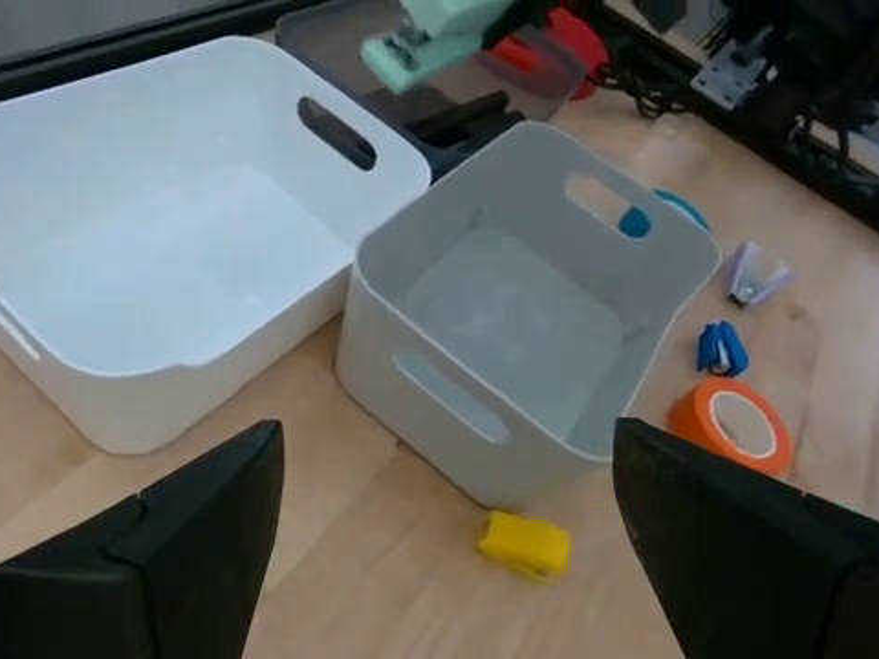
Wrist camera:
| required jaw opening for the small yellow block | 2.5 centimeters |
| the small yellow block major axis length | 3.7 centimeters |
